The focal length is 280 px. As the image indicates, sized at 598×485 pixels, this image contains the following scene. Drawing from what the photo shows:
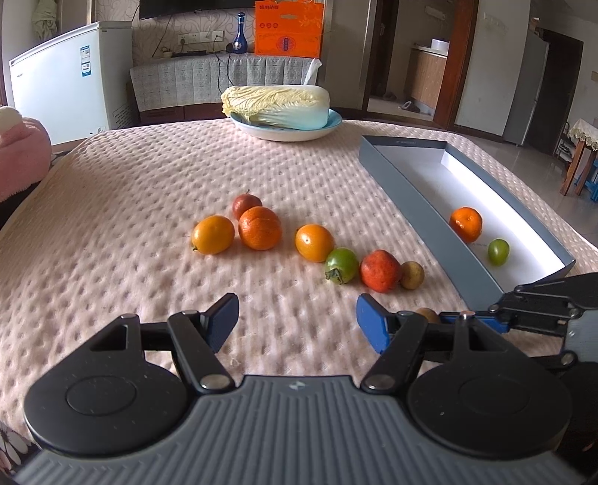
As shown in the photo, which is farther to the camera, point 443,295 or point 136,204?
point 136,204

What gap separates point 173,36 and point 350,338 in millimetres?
2260

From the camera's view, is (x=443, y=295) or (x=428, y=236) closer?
(x=443, y=295)

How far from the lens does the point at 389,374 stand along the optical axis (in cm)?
6.1

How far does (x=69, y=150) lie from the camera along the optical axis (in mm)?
424

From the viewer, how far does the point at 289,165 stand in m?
0.382

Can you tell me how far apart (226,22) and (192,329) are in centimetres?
218.7

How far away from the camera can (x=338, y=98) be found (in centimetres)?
204.8

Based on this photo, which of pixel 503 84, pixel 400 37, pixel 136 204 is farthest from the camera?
pixel 400 37

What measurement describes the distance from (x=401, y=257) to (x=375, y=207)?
8.2cm

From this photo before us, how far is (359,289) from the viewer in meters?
0.221

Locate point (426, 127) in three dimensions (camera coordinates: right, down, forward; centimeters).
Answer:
(121.4, -101.2, 230.6)

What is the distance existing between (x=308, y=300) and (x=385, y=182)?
19.9 cm

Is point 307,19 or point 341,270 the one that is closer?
point 341,270

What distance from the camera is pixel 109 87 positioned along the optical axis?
123.3 cm

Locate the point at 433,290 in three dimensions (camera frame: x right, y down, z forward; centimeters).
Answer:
(12.0, 5.0, 22.4)

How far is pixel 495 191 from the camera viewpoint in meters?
0.328

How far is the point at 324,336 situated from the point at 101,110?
1808 millimetres

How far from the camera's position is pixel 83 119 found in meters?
1.240

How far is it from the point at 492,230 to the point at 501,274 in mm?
83

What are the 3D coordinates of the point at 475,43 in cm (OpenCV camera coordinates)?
(163.4, -176.1, 172.2)

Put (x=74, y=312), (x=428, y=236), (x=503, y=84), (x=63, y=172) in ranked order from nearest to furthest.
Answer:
1. (x=74, y=312)
2. (x=428, y=236)
3. (x=63, y=172)
4. (x=503, y=84)

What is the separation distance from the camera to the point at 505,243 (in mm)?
238
